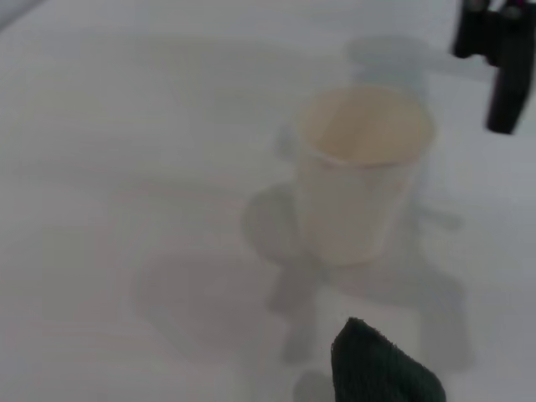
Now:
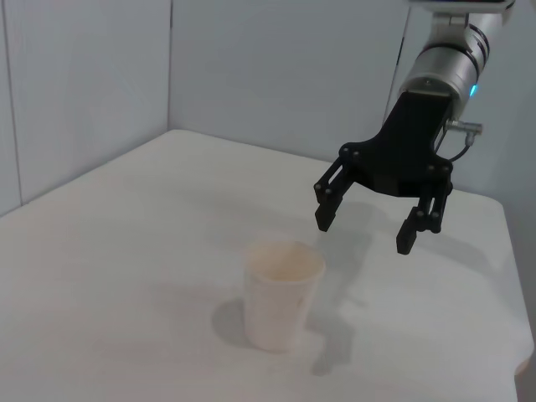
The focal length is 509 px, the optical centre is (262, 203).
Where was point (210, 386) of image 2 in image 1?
[270, 344]
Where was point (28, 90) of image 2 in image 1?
out of view
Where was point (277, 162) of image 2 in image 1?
out of view
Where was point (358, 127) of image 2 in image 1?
out of view
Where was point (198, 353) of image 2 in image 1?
[236, 288]
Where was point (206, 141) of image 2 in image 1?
out of view
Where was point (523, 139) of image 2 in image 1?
out of view
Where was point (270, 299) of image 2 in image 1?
[351, 194]
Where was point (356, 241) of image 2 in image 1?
[414, 69]
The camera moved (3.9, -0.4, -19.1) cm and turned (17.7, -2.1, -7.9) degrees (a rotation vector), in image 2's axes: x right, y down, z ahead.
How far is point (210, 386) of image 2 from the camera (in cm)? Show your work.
In image 1: (270, 344)
Lens distortion: small
With the camera's turn undone = (270, 344) rotated by (-17.7, 2.1, 7.9) degrees = (257, 537)
Disparity in y = 537 - 386 = 151 px
Pixels from centre = 537 - 203 = 334 px
Depth = (focal length · move down - pixels from centre · move ahead) / disparity = (509 · (-0.4) - 334 · (-19.1)) / 151 = (-203.6 - (-6379.4)) / 151 = 6175.8 / 151 = 40.9 cm
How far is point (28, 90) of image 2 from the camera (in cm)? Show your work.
In image 1: out of view, so can't triangulate
Depth ≈ 59.4 cm
